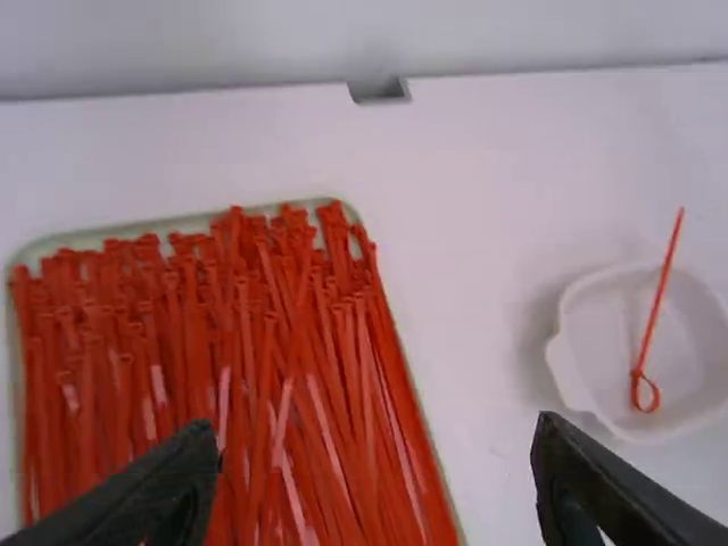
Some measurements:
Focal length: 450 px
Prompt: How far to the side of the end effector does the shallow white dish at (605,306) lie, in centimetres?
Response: 22.5cm right

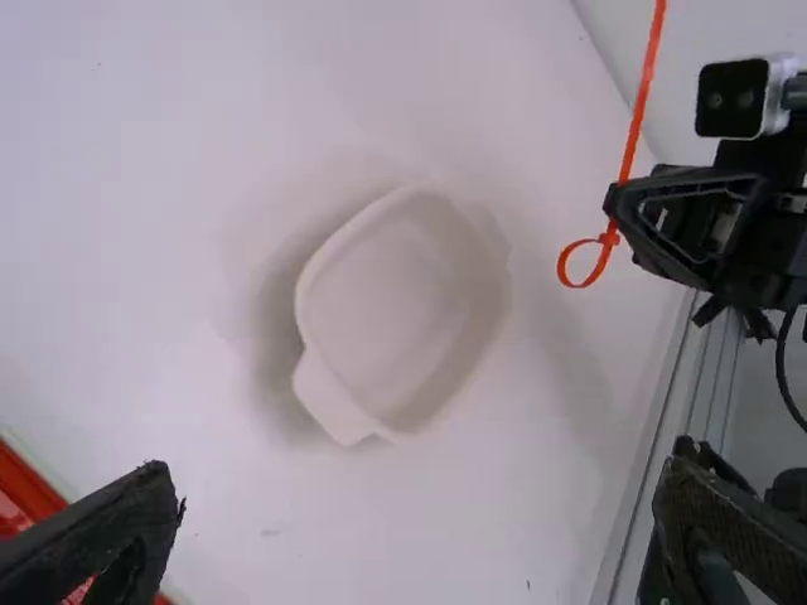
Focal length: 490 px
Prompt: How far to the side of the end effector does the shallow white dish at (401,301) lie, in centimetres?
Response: 1.0cm left

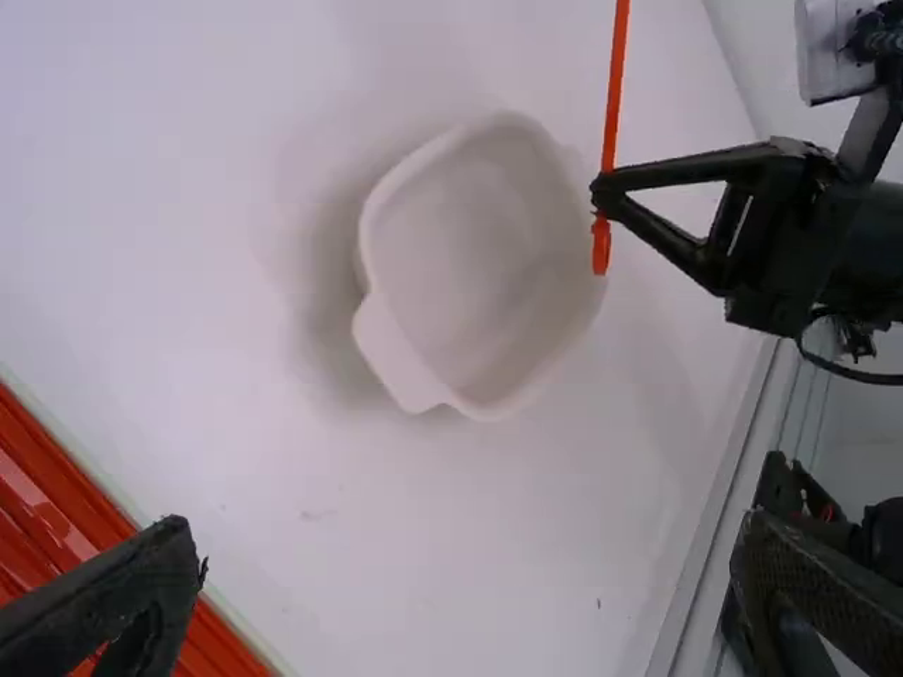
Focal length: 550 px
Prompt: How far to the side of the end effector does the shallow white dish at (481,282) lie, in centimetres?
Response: 1.1cm right

